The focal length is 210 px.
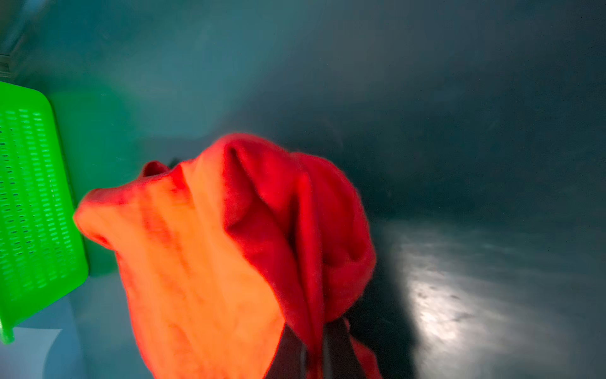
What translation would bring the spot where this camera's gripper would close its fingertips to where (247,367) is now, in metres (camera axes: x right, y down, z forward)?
(-0.035, 0.061, 0.042)

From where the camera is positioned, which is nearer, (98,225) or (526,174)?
(526,174)

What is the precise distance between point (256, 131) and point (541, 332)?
169mm

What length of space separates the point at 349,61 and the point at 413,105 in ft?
0.13

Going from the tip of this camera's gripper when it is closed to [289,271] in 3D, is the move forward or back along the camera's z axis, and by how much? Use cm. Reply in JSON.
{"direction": "back", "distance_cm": 1.9}

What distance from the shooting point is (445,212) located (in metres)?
0.10

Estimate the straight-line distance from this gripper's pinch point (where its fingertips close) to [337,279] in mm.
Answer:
26

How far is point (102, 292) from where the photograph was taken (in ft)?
1.19

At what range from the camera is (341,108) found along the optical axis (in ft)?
0.38

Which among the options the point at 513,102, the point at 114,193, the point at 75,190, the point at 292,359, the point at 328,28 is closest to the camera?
the point at 292,359

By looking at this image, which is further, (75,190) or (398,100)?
(75,190)

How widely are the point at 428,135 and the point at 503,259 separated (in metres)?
0.06

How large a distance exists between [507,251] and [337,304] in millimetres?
77

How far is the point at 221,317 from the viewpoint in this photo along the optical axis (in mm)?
145

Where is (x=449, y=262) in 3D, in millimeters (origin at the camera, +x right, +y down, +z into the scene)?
(70, 36, 102)

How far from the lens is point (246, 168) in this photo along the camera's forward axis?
0.283 feet

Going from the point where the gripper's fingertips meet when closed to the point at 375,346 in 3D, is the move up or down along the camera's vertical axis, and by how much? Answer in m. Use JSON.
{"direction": "down", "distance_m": 0.042}

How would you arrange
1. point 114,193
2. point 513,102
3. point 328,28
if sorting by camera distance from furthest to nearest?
point 114,193 → point 328,28 → point 513,102

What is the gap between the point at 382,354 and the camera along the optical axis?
0.413 ft

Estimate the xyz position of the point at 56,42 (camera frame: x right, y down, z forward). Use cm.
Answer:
(-33.0, -17.4, 28.3)

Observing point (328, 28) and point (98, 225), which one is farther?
point (98, 225)

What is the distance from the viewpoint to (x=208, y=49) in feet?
0.50

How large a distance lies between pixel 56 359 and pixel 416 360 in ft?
2.60

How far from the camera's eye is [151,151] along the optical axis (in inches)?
8.27

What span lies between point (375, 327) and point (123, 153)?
29.3 cm

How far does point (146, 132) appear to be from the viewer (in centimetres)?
20.9

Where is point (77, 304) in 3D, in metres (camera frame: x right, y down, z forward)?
(-0.482, 0.246, 0.454)
